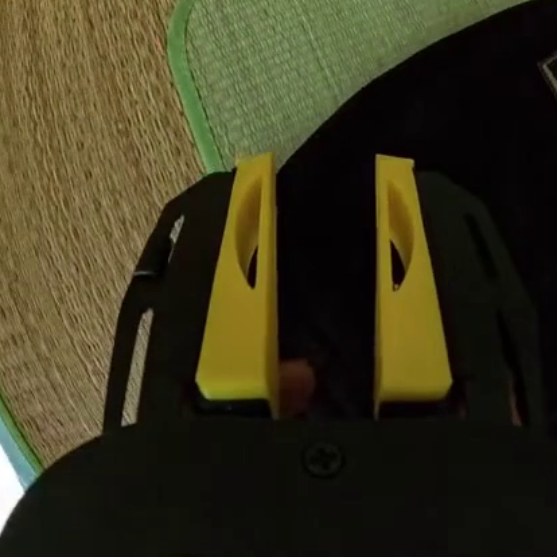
Query: distance from camera to the spot at [42, 419]?
a: 13.3 in
b: 27.6 in
Result: a: 13.3 in
Query: Depth of the spot at [70, 276] minus depth of the spot at [365, 66]?
a: 4.0 in
b: 2.1 in
Result: b: 2.1 in
Query: Distance between the spot at [49, 199] and the spot at [89, 11] please
a: 6.8 in
b: 3.5 in
c: 0.9 in
d: 1.8 in
Result: a: 6.8 in
Query: In three-dimensional space, how far apart are the spot at [42, 419] and the spot at [39, 424] in inches?
Result: 0.4 in
Query: What is the Euclidean distance between the spot at [365, 66] and the spot at [57, 354]?
a: 9.0 in
b: 36.7 in
c: 14.3 in
d: 22.9 in
Result: c: 14.3 in
Query: Distance of the spot at [39, 424] from the lens?
a: 5.5 in
b: 13.4 in
c: 8.6 in
d: 20.8 in
Result: b: 13.4 in
